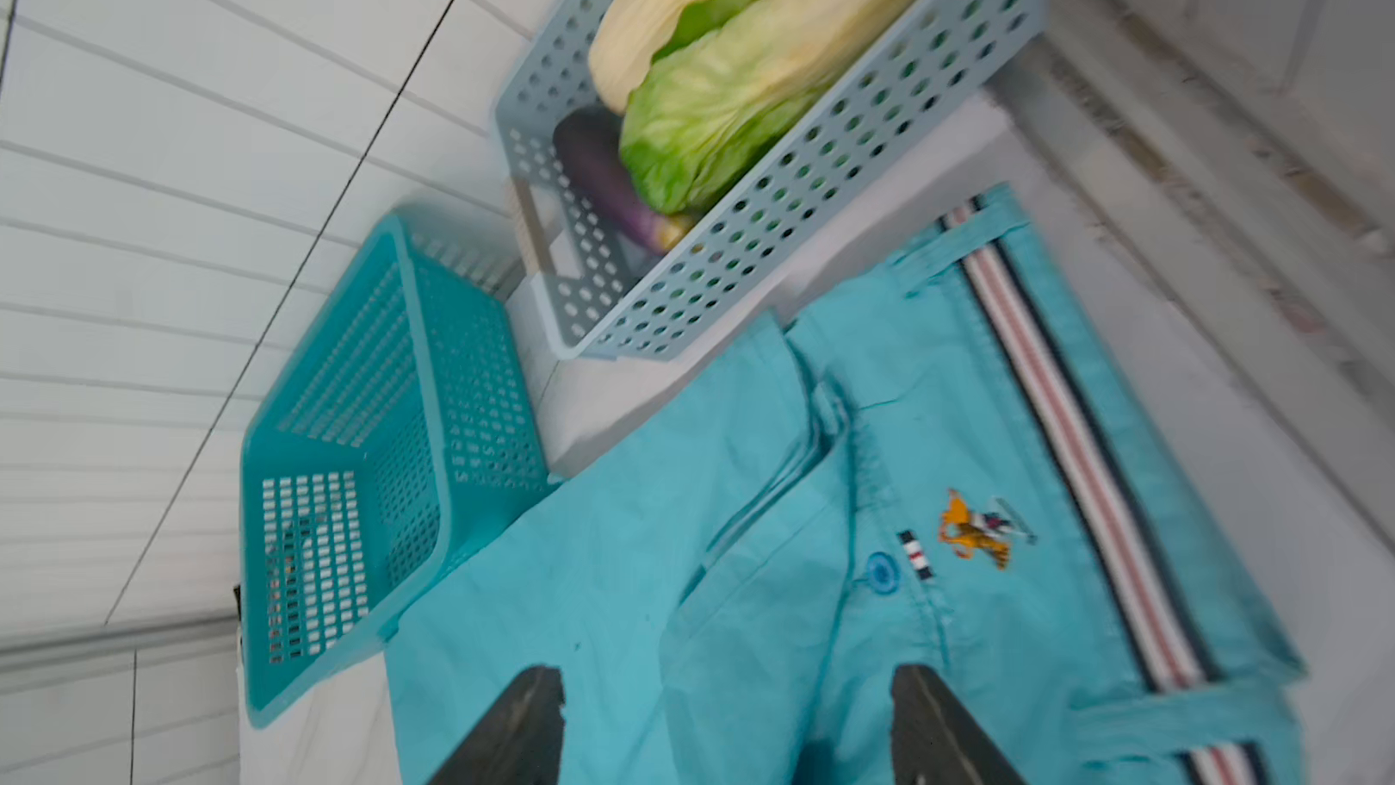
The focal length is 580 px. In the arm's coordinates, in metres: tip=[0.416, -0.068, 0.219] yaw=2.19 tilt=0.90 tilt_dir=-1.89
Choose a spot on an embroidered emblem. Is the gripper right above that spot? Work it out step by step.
Embroidered emblem: at (979, 527)
Where the gripper would land: (981, 592)
Offset right in the picture ≈ 0.001 m
Offset up in the picture ≈ 0.022 m
Picture right, in the arm's axes = (cos(yaw), sin(yaw)) = (cos(2.19), sin(2.19)) = (-0.580, 0.814)
Picture up, in the arm's axes = (-sin(yaw), cos(yaw)) = (-0.814, -0.580)
Move = offset right × picture right + offset up × picture up = 0.001 × (-0.580, 0.814) + 0.022 × (-0.814, -0.580) = (-0.018, -0.012) m
Target = tip + move = (0.416, -0.068) + (-0.018, -0.012) = (0.398, -0.080) m
Length of the move = √((-0.018)² + (-0.012)²) = 0.022 m
Lined up (within 0.02 m)? 0.022 ≥ 0.02, so no
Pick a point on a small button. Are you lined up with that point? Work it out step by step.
Small button: at (881, 570)
Where the gripper would land: (981, 592)
Offset right in the picture ≈ -0.043 m
Offset up in the picture ≈ 0.005 m
Picture right, in the arm's axes = (cos(yaw), sin(yaw)) = (cos(2.19), sin(2.19)) = (-0.580, 0.814)
Picture up, in the arm's axes = (-sin(yaw), cos(yaw)) = (-0.814, -0.580)
Move = offset right × picture right + offset up × picture up = -0.043 × (-0.580, 0.814) + 0.005 × (-0.814, -0.580) = (0.021, -0.038) m
Target = tip + move = (0.416, -0.068) + (0.021, -0.038) = (0.437, -0.106) m
Length of the move = √(0.021² + (-0.038)²) = 0.043 m
Lined up (within 0.02 m)? 0.043 ≥ 0.02, so no
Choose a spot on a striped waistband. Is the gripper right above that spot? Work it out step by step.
Striped waistband: at (1075, 458)
Where the gripper would land: (981, 592)
Offset right in the picture ≈ 0.037 m
Offset up in the picture ≈ 0.045 m
Picture right, in the arm's axes = (cos(yaw), sin(yaw)) = (cos(2.19), sin(2.19)) = (-0.580, 0.814)
Picture up, in the arm's axes = (-sin(yaw), cos(yaw)) = (-0.814, -0.580)
Move = offset right × picture right + offset up × picture up = 0.037 × (-0.580, 0.814) + 0.045 × (-0.814, -0.580) = (-0.058, 0.004) m
Target = tip + move = (0.416, -0.068) + (-0.058, 0.004) = (0.358, -0.064) m
Length of the move = √((-0.058)² + 0.004²) = 0.058 m
Lined up (within 0.02 m)? 0.058 ≥ 0.02, so no
